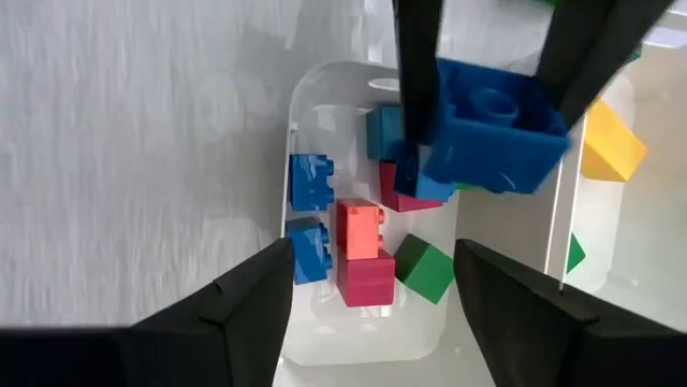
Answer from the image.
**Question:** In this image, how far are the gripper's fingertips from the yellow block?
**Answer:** 0.226 m.

